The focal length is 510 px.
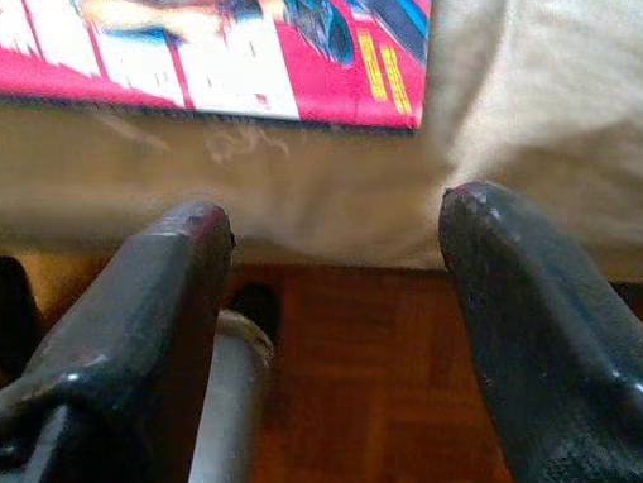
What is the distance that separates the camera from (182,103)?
20.4 centimetres

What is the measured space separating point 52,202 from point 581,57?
253mm

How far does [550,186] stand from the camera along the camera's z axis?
23.5cm

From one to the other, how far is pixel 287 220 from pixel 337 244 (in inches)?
1.13

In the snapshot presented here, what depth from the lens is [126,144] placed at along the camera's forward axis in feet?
0.738

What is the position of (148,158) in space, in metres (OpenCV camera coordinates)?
(-0.079, -0.037, 0.228)

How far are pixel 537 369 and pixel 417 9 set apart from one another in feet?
0.592

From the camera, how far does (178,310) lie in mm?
64

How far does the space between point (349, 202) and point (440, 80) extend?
0.219 feet

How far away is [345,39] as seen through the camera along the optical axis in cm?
20.6

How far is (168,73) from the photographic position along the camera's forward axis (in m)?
0.205

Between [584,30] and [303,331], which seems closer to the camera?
[584,30]

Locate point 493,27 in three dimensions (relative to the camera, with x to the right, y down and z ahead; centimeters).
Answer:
(7.6, -9.5, 22.2)

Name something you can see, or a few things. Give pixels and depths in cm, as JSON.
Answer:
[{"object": "book", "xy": [172, 29], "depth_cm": 20.5}]

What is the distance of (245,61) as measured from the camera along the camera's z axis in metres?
0.206

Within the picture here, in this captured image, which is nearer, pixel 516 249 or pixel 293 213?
pixel 516 249

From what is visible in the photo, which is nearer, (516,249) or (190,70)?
(516,249)

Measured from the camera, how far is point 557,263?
0.066 metres
